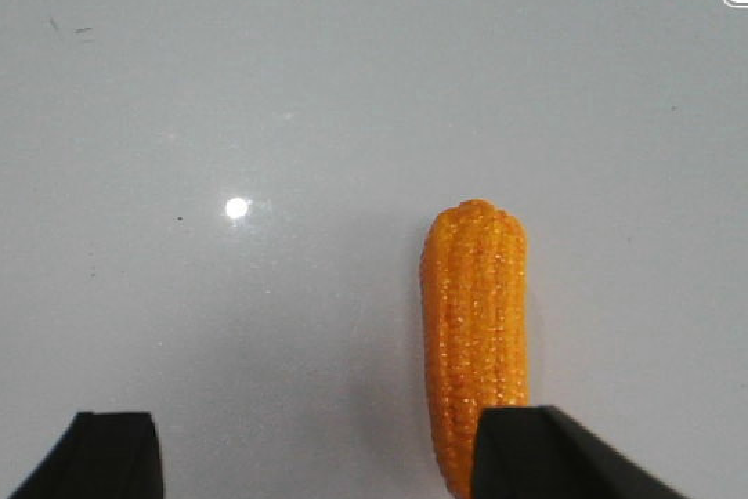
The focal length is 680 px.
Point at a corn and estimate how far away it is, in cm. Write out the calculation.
Position in the image: (473, 264)
Endpoints: (424, 358), (525, 357)
Size in pixels = √((525 − 424)² + (358 − 357)²) = 101 px
Actual size ≈ 4.1 cm
Distance = focal length × actual size / size in pixels = 680 × 4.1 / 101 = 27.6 cm
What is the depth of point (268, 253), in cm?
35.5
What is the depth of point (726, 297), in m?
0.32
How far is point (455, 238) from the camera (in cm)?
30.2
